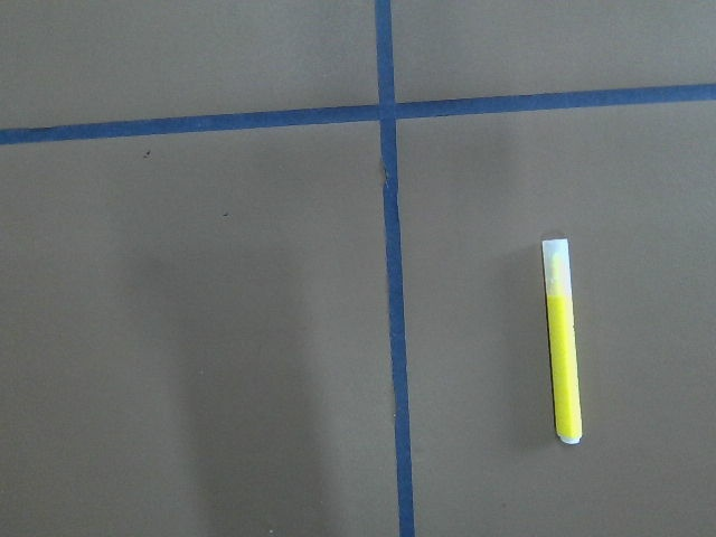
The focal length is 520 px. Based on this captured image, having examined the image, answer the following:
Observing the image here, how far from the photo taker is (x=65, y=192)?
13.55 inches

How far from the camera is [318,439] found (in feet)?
1.149

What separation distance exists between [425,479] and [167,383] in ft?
0.613

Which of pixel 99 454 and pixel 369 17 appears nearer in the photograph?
pixel 369 17

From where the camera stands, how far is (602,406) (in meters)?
0.344

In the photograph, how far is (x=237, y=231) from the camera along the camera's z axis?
343 mm

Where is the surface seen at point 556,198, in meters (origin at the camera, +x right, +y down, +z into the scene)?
(0.128, -0.044, 0.335)

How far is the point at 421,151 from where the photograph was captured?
0.336 meters

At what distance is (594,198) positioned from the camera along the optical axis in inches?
13.17

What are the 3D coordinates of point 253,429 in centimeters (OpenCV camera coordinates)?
(-7.2, 11.0, 35.1)

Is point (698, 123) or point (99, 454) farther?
point (99, 454)

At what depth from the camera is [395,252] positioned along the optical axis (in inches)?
13.41

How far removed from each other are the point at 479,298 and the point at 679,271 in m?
0.131

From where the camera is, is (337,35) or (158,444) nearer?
(337,35)

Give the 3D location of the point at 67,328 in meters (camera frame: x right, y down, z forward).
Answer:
(-0.198, 0.042, 0.350)

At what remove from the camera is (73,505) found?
358mm

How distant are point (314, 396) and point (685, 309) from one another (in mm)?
251

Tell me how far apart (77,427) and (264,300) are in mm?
157

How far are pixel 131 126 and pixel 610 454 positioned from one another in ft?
1.263

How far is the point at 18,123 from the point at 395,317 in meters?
0.281

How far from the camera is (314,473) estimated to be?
0.352 m
